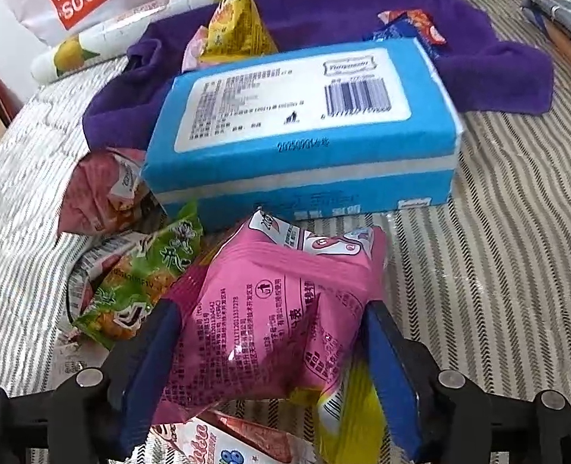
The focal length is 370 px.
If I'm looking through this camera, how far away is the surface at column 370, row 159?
16.2 cm
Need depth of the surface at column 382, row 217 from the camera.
19.3 cm
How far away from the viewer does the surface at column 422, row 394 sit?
7.3 cm
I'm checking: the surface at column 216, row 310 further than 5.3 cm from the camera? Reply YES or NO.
YES
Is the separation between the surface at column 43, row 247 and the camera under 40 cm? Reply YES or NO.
YES
